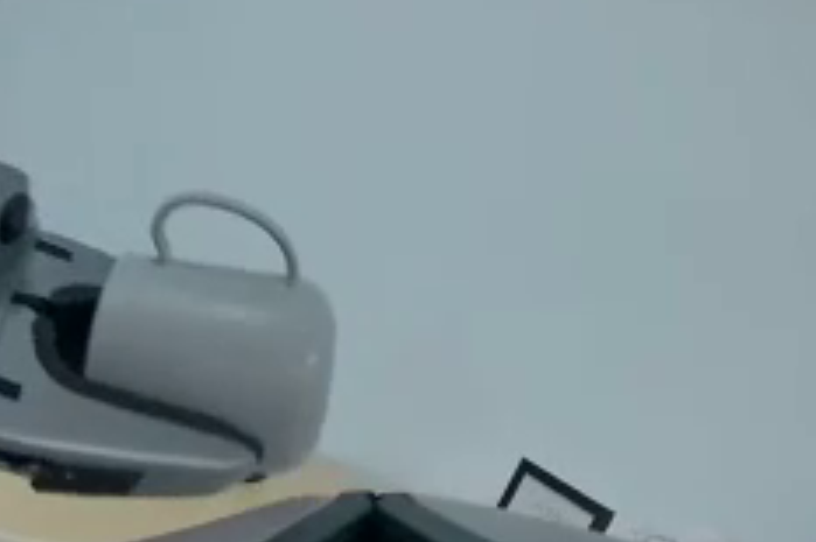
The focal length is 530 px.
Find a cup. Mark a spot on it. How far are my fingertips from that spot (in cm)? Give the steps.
Where the fingertips would meet: at (331, 494), depth ≈ 10.7 cm
Cup: at (211, 340), depth ≈ 19.0 cm
Forward = object depth − fingertip depth = 19.0 − 10.7 = 8.3 cm
Right of the fingertips ≈ -4.9 cm
Down from the fingertips ≈ -1.8 cm
Straight-line distance = √(forward² + right² + down²) = √(8.3² + (-4.9)² + (-1.8)²) = 9.8 cm
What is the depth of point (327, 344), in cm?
20.8
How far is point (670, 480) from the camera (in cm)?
89.2
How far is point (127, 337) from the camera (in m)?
0.181
